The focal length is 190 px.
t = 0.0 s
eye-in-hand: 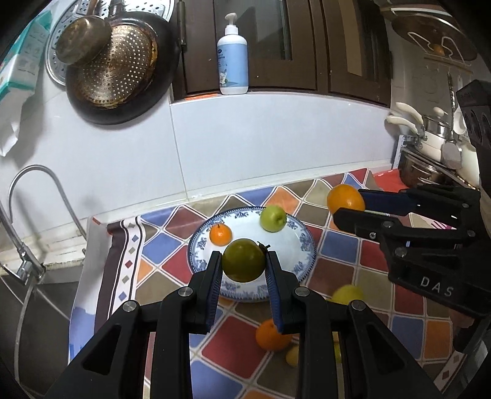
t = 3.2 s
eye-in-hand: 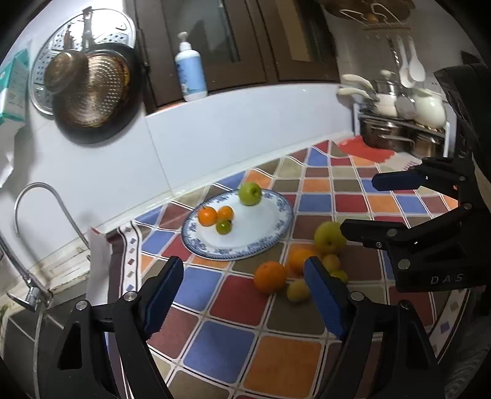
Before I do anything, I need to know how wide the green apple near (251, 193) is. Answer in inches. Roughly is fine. 2
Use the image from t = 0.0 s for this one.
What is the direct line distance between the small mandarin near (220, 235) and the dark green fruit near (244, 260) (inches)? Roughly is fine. 9
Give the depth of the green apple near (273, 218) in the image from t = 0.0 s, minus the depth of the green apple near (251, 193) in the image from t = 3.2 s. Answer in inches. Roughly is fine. -2
